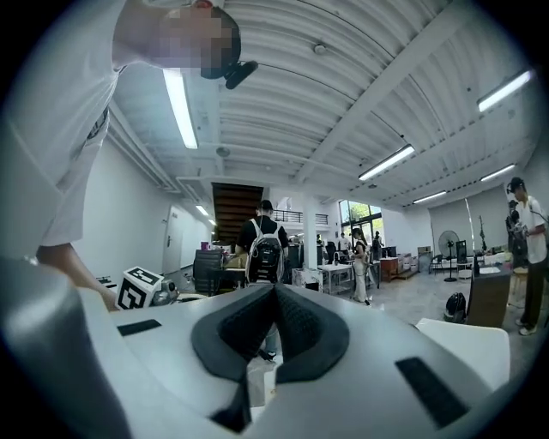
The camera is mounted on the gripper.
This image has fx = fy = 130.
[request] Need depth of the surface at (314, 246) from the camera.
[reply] Roughly 2.76 m.
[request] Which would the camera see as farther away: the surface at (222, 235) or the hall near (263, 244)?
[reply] The surface at (222, 235).
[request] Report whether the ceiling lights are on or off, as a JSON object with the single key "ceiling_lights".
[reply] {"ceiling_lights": "on"}
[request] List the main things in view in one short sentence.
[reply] In view are a gripper with black jaws, several people, a backpack, a black-and-white patterned cube, chairs, desks, a standing fan, windows and ceiling lights.
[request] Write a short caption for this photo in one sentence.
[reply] A fisheye view from a gripper shows people standing around a bright, spacious workshop-like room.
